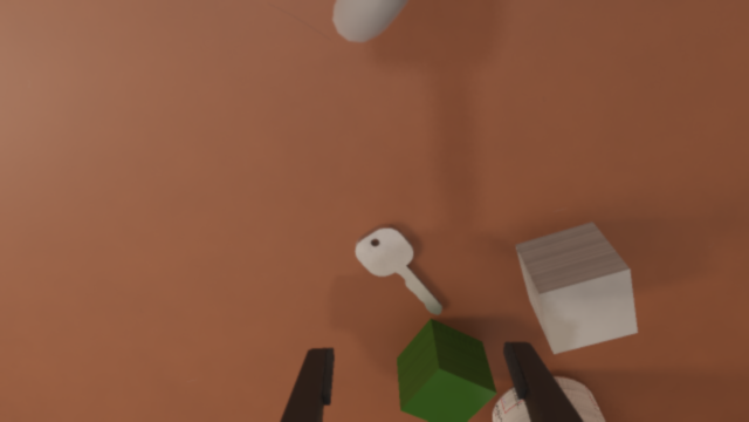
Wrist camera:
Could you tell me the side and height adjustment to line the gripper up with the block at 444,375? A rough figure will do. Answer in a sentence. 1 cm to the right and 4 cm down should do it.
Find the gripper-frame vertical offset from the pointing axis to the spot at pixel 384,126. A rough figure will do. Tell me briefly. 6 cm up in the wrist view.
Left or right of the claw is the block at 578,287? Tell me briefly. Should be right.
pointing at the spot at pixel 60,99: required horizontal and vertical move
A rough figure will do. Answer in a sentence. Move 13 cm to the left and 7 cm up to align with the spot at pixel 60,99.
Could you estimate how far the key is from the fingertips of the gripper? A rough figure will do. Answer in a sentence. The fingertips are 5 cm from the key.
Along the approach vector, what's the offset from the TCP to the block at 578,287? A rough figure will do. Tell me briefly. 2 cm forward.
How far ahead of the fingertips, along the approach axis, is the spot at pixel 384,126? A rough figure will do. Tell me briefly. Around 5 cm forward.
